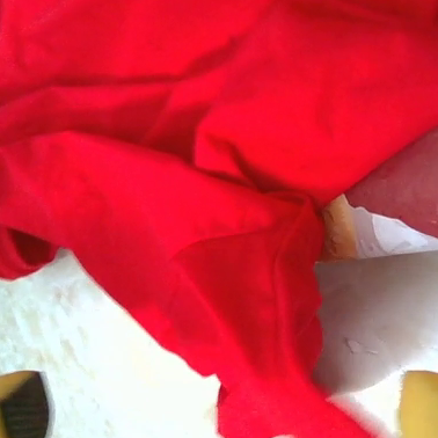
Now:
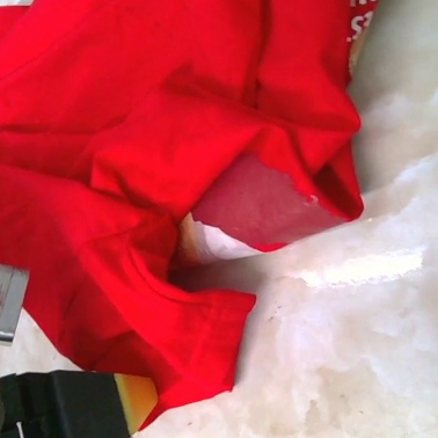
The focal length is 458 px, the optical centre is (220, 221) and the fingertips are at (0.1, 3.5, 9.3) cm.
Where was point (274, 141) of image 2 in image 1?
out of view
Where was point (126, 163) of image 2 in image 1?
[248, 133]
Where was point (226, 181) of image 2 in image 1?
[420, 152]
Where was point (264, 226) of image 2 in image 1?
out of view
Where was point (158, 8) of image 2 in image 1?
out of view
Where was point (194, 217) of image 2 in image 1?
[351, 201]
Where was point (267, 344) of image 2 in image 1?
out of view
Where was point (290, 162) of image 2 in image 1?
out of view
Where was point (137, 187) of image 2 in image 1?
[261, 164]
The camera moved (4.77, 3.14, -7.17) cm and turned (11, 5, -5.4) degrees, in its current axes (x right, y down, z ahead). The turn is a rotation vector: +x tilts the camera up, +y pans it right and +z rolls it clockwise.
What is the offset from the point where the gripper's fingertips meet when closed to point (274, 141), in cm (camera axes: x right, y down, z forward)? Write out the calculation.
Match in image 1: out of view, so can't triangulate
Estimated depth ≈ 19.7 cm
Right of the camera = (x − centre x) × depth / focal length = (274 − 220) × 19.7 / 458 = 2.3 cm
Down from the camera = (y − centre y) × depth / focal length = (141 − 221) × 19.7 / 458 = -3.4 cm
Offset = (right, down, depth) − fingertips = (2.3, -3.4, 19.7) − (0.1, 3.5, 9.3) = (2.2, -6.9, 10.4) cm
Between the fingers? no
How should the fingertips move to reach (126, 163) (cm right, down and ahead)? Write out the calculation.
Match in image 1: (248, 133)
Lens distortion: small
Corrected for the turn = (248, 133) rotated by (-11, -5, 5.4) degrees = (212, 223)
Parallax in x = 212 − 126 = 86 px
Pixels from centre = 212 − 220 = -8 px
Depth = (focal length × move right − pixels from centre × move ahead) / parallax = (458 × 4.77 − (-8) × (-7.17)) / 86 = (2184.66 − 57.36) / 86 = 2127.3 / 86 = 24.7 cm
Right of the camera = (x − centre x) × depth / focal length = (126 − 220) × 24.7 / 458 = -5.1 cm
Down from the camera = (y − centre y) × depth / focal length = (163 − 221) × 24.7 / 458 = -3.1 cm
Offset = (right, down, depth) − fingertips = (-5.1, -3.1, 24.7) − (0.1, 3.5, 9.3) = (-5.2, -6.6, 15.4) cm
Between the fingers? no
